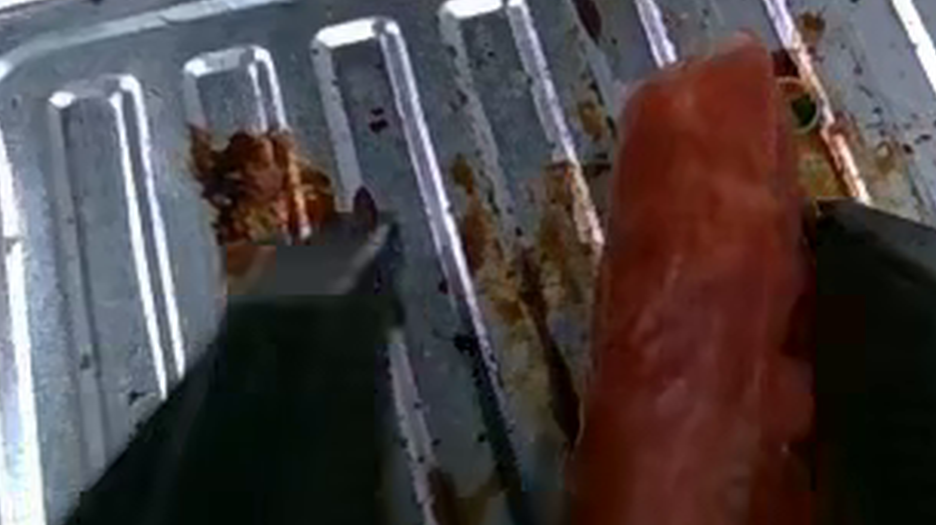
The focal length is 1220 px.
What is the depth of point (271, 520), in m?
0.066
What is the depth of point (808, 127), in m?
0.123
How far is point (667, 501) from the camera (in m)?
0.080
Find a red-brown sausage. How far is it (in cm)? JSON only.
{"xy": [698, 330], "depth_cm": 8.6}
